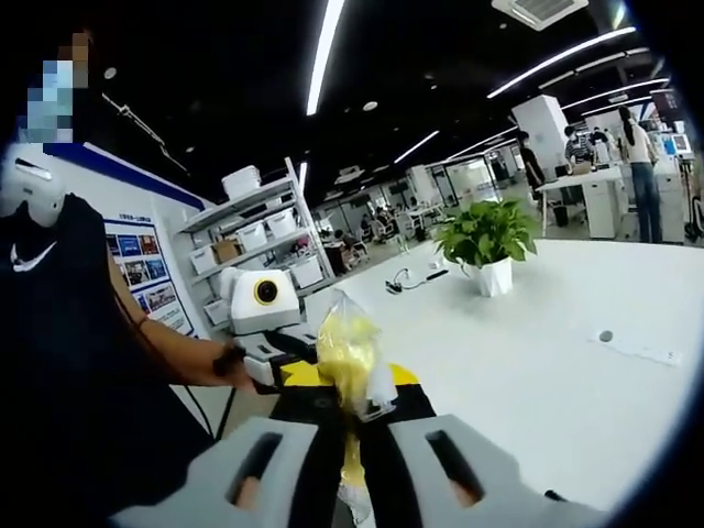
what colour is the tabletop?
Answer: The tabletop is white.
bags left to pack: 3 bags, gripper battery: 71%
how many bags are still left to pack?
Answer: 3 bags
At what distance from the camera does the potted plant at x=488, y=248 appear in metres?
Answer: Its depth is about 0.58 metres.
Tell me which of the point at x=366, y=296 and the point at x=367, y=310 is more distant from the lens.
Answer: The farther one is the point at x=366, y=296.
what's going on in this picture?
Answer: A gripper holds a clear plastic bag with yellow contents by a white table in a busy open office, with a person in a dark top close by on the left.
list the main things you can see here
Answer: A gripper holding a clear bag with something yellow in it, a potted plant on a white table, shelves with bins, a wall poster and several people.
Now determine: the point at x=438, y=352 or the point at x=308, y=274, which is farther from the camera?
Answer: Farther: the point at x=308, y=274
